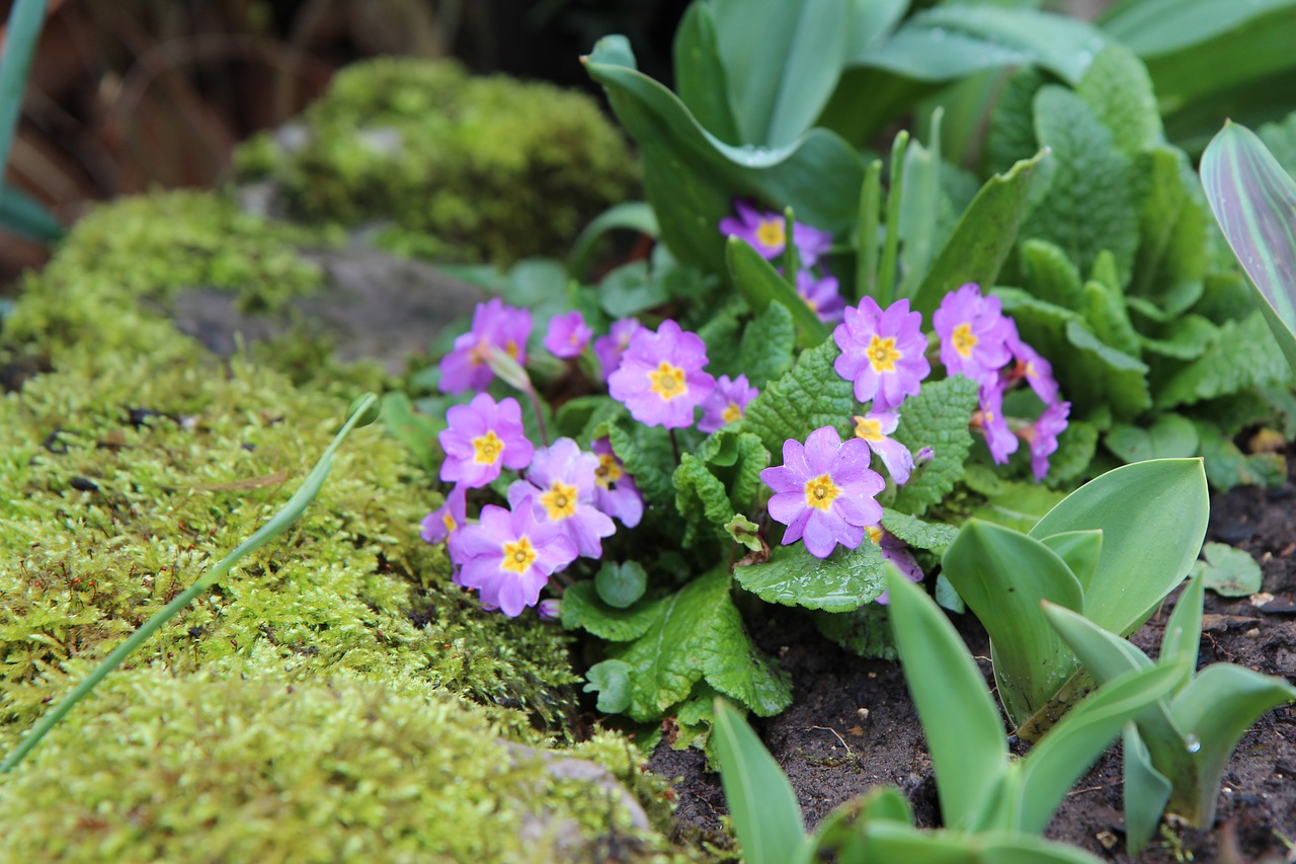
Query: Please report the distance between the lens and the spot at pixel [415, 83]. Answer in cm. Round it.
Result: It's about 58cm away.
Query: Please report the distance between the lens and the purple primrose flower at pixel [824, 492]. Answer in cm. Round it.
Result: It's about 29cm away.
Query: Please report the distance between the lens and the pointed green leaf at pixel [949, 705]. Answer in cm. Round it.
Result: It's about 24cm away.
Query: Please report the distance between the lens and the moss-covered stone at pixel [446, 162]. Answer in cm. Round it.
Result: It's about 53cm away.
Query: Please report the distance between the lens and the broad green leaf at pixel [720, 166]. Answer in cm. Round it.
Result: It's about 37cm away.
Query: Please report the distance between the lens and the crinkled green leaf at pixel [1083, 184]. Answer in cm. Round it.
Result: It's about 39cm away.
